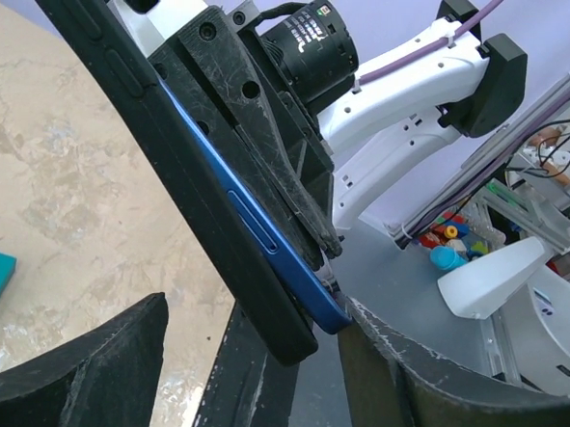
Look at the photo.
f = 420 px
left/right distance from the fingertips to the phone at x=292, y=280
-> right: 0.013 m
